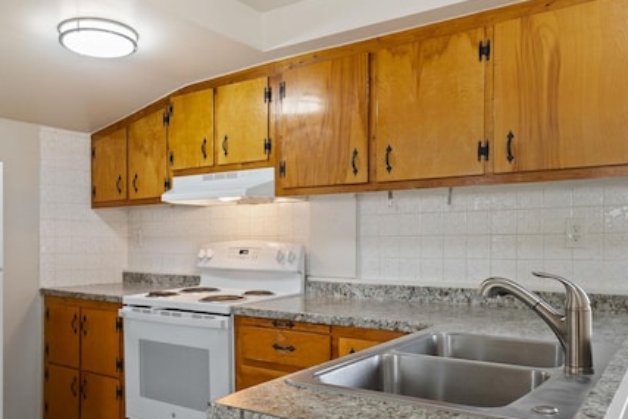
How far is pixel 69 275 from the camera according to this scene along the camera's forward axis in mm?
3773

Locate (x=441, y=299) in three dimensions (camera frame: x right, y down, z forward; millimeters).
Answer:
(620, 437, 2720)

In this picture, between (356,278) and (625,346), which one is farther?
(356,278)

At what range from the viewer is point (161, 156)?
136 inches

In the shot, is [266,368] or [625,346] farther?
[266,368]

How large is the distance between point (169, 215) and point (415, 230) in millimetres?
1852

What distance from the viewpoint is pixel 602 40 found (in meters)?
2.09

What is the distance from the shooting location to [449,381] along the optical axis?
1.49 meters

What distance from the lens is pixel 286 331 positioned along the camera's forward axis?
8.21ft

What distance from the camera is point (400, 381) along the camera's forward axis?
151cm

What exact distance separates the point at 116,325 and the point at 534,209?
2.32 metres

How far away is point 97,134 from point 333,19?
2.11m

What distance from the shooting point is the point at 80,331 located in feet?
11.0

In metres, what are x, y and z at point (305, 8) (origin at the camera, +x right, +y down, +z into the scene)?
(-0.04, -0.96, 2.69)

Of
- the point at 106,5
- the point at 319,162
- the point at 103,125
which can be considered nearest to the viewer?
the point at 106,5

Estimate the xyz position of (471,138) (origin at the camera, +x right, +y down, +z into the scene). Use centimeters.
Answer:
(65, -29, 234)

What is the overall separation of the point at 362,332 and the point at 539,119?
109 cm

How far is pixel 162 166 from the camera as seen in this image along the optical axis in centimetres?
343

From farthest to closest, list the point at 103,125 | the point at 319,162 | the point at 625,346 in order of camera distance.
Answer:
the point at 103,125
the point at 319,162
the point at 625,346

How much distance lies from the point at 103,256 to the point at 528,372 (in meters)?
3.35

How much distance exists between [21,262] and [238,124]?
1722 mm

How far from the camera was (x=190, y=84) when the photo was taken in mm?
3266
